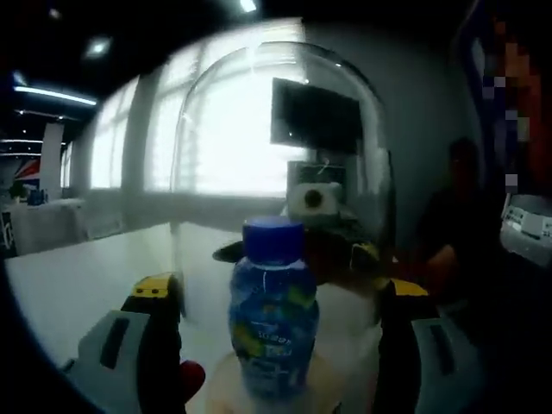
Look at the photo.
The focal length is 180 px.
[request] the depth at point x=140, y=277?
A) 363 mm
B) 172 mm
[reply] A)
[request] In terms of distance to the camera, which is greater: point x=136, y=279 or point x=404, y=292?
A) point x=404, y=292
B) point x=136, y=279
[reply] B)
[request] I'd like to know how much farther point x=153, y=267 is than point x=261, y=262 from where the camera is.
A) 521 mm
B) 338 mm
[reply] B)
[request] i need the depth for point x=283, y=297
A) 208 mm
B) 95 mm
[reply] B)
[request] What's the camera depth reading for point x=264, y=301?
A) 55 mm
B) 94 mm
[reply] B)
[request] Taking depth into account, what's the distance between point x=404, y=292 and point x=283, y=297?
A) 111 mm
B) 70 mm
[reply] B)
